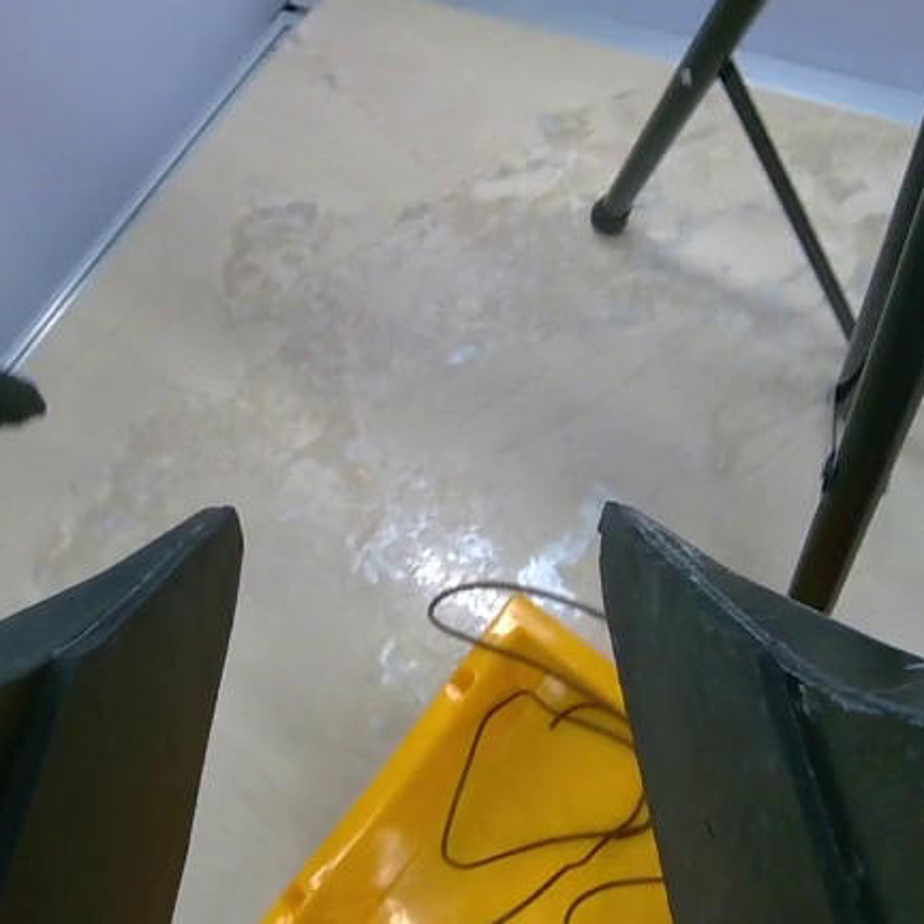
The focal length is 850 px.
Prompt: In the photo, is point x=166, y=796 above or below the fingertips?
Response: below

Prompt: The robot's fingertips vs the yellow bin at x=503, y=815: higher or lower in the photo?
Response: higher

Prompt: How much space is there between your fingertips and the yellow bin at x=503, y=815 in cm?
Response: 23

